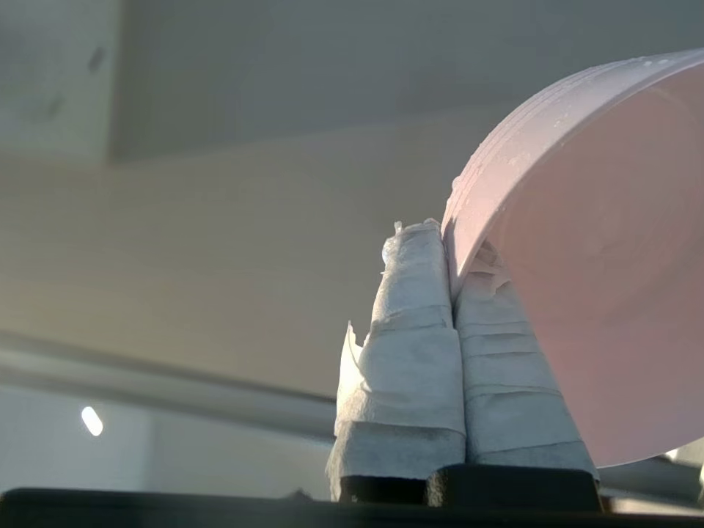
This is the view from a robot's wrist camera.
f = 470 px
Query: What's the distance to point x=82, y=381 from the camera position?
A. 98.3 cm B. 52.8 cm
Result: B
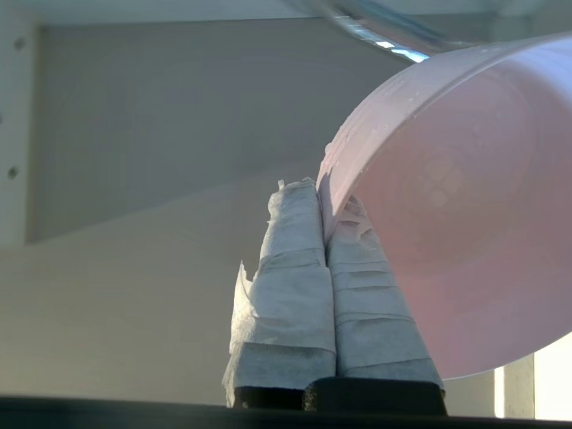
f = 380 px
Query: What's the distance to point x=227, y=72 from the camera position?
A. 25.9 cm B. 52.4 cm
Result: B
